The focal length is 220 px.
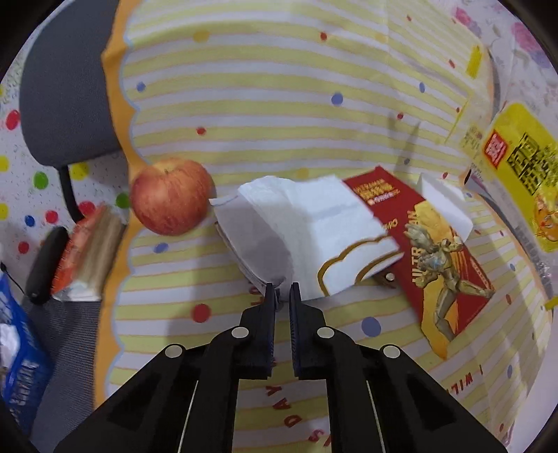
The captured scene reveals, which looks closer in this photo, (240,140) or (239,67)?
(239,67)

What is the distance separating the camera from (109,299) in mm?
138

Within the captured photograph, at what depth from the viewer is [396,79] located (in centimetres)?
17.3

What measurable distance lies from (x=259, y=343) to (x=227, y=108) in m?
0.191

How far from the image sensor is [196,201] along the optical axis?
0.570ft

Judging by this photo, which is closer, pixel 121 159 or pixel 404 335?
pixel 404 335

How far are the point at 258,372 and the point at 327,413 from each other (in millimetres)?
68

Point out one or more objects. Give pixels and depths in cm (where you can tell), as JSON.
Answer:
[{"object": "red Ultraman packet", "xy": [436, 251], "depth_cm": 14.7}, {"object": "blue basket", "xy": [23, 350]}, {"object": "orange snack packet", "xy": [80, 248]}, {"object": "red apple", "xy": [171, 195], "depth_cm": 15.4}]

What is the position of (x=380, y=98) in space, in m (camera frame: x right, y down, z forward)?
(0.114, -0.159, 0.189)

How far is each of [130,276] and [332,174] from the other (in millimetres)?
250

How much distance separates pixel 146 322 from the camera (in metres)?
0.129

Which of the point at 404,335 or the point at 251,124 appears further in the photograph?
the point at 251,124

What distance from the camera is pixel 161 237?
19.1 cm

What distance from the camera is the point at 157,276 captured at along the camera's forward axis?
0.159 metres

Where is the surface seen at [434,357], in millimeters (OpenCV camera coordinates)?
(110, 86, 106)

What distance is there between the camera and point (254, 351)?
71 millimetres

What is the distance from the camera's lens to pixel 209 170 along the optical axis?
8.40 inches

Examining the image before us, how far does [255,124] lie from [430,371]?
0.837ft
